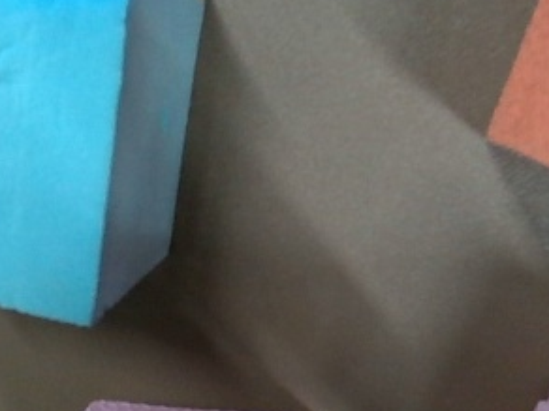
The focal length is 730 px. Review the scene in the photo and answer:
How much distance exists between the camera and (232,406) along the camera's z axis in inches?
7.04

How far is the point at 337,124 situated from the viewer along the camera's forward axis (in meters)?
0.166

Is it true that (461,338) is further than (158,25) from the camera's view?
Yes

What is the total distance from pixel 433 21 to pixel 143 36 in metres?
0.068

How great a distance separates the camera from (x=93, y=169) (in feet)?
0.372

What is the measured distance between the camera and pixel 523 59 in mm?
154

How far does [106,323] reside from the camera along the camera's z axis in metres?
0.179

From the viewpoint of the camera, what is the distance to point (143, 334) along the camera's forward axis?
0.585 feet

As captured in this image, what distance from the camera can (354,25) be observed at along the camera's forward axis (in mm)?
163

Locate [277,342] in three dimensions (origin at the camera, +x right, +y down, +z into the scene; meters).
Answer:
(0.000, 0.033, 0.175)

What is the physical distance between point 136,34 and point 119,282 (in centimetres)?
4.4

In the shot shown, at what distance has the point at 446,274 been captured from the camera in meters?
0.169

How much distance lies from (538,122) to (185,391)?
0.102 meters

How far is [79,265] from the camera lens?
0.380 ft

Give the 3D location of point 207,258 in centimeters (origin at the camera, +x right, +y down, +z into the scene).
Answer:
(-1.6, 1.3, 17.4)

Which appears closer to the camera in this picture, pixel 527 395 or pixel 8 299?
pixel 8 299

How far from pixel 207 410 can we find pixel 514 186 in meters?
0.088

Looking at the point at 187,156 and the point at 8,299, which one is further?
the point at 187,156

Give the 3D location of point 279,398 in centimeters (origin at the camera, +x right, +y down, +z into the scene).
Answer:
(0.1, 4.8, 17.7)

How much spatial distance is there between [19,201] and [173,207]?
0.056 metres
